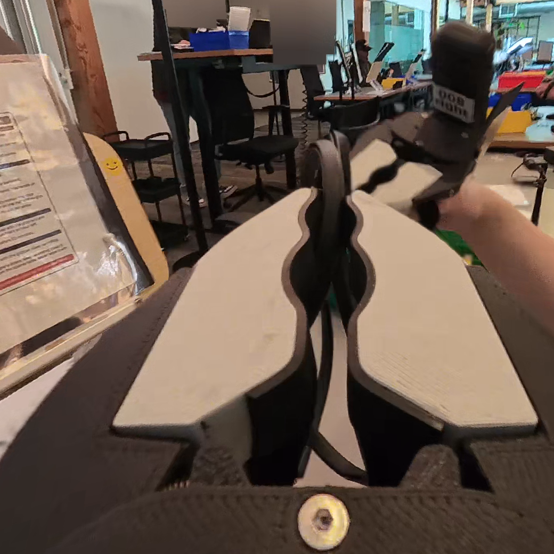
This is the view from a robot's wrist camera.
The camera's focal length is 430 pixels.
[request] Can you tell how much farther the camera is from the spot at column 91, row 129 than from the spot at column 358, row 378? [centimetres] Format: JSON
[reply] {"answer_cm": 295.5}
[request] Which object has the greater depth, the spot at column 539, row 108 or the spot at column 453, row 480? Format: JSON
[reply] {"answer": "spot at column 539, row 108"}
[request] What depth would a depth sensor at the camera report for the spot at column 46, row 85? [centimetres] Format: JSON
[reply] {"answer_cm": 51.7}
